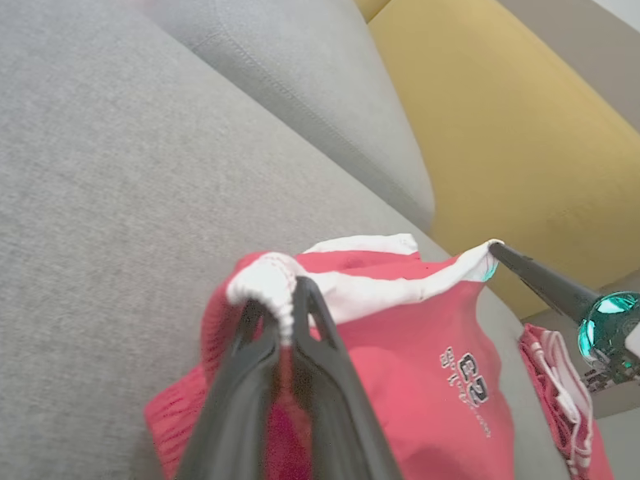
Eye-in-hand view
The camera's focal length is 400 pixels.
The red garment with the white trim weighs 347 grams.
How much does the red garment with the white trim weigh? It weighs 347 grams.
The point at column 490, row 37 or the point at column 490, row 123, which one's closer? point at column 490, row 123
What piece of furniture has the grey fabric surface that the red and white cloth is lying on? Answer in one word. Sofa
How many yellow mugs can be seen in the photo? There are no yellow mugs in the photo.
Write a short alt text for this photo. A robot gripper holds a red and white garment over a grey sofa with a yellow cushion.
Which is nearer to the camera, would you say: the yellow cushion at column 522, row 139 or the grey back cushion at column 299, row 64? grey back cushion
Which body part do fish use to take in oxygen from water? Most fish use their gills to take in oxygen from water.
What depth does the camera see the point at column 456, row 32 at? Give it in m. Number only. 1.138
